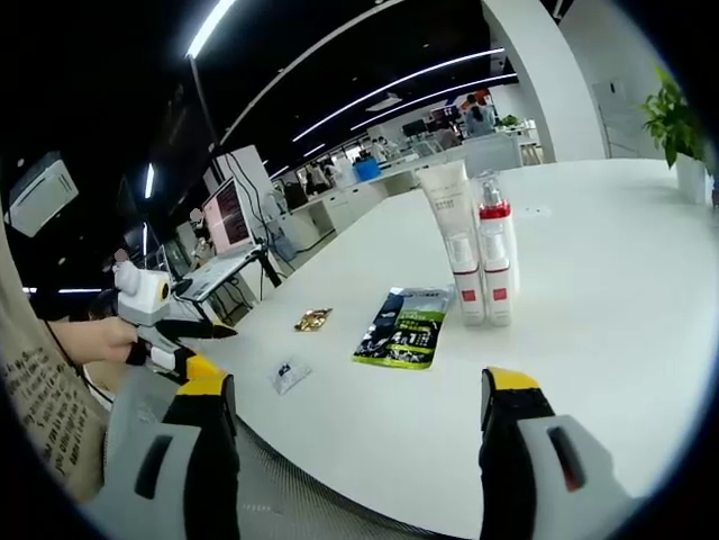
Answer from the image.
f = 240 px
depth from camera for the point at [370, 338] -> Estimated at 33.0 cm.
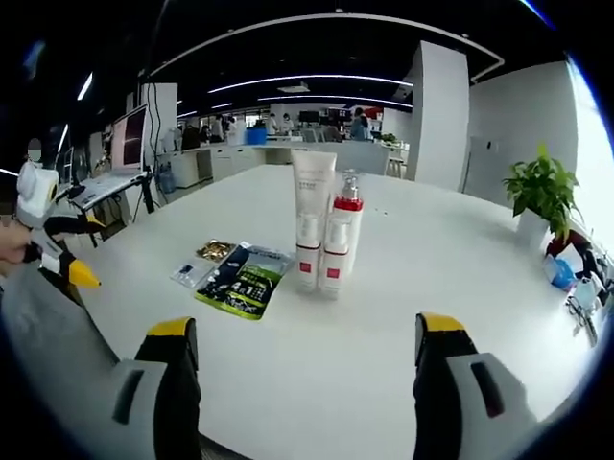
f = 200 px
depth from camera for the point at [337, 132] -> Estimated at 381.9 cm.
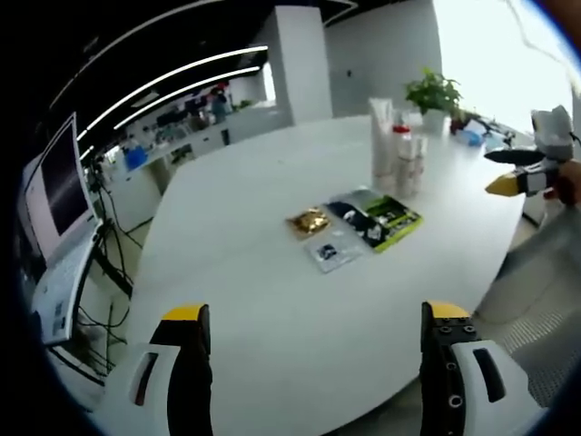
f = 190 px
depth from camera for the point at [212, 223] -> Estimated at 37.0 cm.
